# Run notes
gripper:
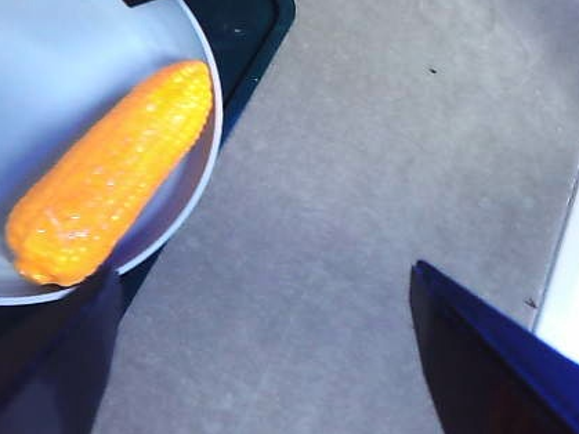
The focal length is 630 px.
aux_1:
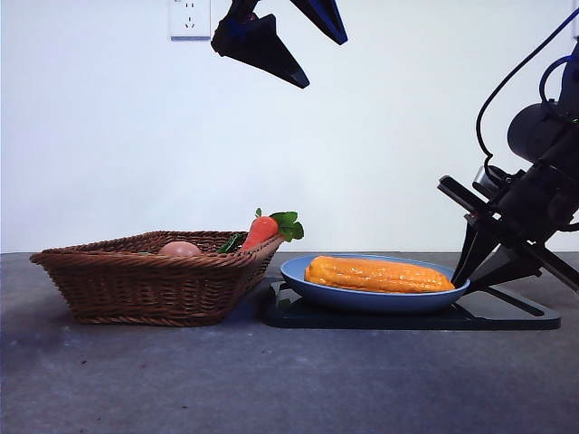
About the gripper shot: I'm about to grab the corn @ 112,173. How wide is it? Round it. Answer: 0.04 meters
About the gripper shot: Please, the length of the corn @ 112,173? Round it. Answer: 0.13 meters
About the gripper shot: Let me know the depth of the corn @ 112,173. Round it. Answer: 0.30 meters
